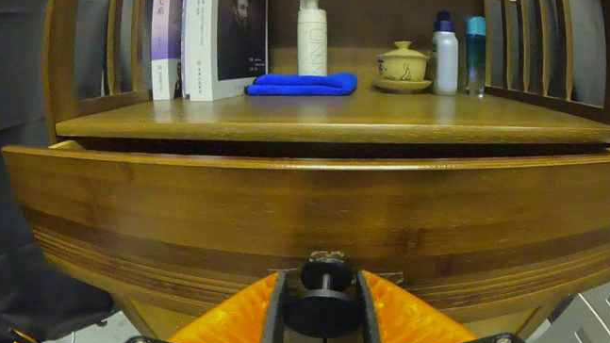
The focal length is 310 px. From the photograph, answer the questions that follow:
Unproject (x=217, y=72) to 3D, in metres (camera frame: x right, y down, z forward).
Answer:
(-0.109, -0.137, 0.348)

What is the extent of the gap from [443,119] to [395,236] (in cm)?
12.2

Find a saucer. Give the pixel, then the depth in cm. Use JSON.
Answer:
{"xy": [403, 88], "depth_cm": 39.7}

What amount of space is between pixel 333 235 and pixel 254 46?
378mm

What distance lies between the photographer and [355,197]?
0.469ft

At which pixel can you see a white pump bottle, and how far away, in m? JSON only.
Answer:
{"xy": [312, 32], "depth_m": 0.399}

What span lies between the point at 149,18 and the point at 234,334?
1.460ft

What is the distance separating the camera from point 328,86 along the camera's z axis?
38.1 cm

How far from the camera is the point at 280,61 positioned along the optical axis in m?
0.524

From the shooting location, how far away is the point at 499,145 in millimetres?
193

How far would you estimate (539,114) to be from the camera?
0.242 m

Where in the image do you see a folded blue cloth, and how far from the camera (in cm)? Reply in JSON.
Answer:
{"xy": [304, 84], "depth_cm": 38.6}

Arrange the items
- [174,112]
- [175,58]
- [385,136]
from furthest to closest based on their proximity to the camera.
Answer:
1. [175,58]
2. [174,112]
3. [385,136]

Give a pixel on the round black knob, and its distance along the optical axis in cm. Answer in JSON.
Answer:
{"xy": [323, 305], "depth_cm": 11.9}

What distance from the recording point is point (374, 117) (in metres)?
0.224

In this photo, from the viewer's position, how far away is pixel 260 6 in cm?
41.4

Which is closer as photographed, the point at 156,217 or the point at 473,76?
the point at 156,217

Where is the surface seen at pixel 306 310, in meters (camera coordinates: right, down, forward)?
(0.000, 0.068, 0.119)

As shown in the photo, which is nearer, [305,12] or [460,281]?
[460,281]

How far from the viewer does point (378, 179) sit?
13.9 centimetres

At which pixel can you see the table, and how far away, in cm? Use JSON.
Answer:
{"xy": [339, 120], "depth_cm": 21.2}

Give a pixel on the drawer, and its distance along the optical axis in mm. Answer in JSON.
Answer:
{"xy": [331, 219], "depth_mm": 148}

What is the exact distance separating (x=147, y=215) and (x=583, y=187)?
25.8cm
